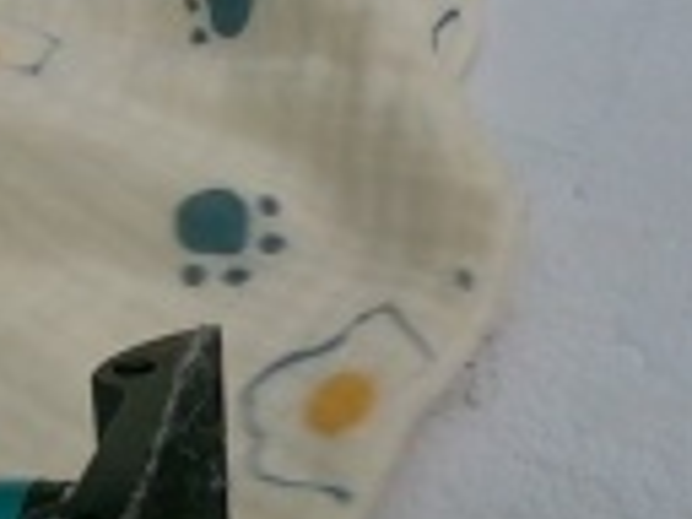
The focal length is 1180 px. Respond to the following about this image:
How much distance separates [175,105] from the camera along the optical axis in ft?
0.626

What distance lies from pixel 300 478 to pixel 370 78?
68mm

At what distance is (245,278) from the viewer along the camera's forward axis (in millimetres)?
170

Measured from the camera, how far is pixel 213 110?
19.0 cm

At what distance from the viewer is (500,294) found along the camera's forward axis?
17.0 centimetres

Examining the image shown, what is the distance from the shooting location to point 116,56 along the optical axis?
20.0 centimetres

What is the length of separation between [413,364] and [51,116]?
0.226 feet

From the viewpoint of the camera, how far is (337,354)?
0.162m

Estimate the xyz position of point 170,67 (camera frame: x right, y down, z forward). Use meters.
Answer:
(-0.029, -0.031, 0.198)

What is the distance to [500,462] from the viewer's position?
0.151 m

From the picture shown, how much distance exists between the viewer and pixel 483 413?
0.156 m

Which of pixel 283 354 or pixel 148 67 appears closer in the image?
pixel 283 354

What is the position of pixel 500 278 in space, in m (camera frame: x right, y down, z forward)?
(0.022, 0.003, 0.172)

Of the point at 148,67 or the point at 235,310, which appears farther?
the point at 148,67

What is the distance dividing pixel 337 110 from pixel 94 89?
40 mm

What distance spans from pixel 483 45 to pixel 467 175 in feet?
0.125

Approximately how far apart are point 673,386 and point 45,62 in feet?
0.369

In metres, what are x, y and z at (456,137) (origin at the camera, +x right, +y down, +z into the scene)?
(0.017, -0.018, 0.182)

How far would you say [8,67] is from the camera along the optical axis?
19.3 centimetres

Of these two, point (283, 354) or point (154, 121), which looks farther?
point (154, 121)

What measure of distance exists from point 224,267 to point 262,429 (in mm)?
28
